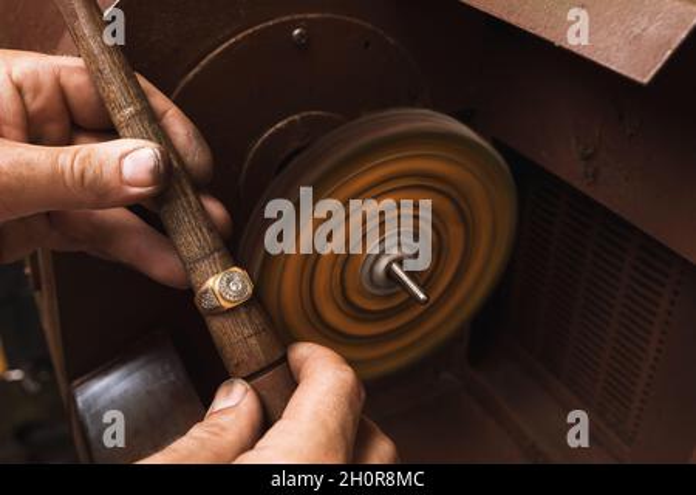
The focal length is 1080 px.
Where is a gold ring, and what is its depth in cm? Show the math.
Location: (225, 291)
Edge pixels: (198, 305), (249, 277)
Apparent size = √((249 − 198)² + (305 − 277)²) = 58 px
True size ≈ 2.2 cm
Depth = focal length × true size ÷ apparent size = 1080 × 2.2 ÷ 58 = 41.0 cm
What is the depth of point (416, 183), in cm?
49.1
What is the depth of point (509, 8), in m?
0.44
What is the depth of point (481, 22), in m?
0.55
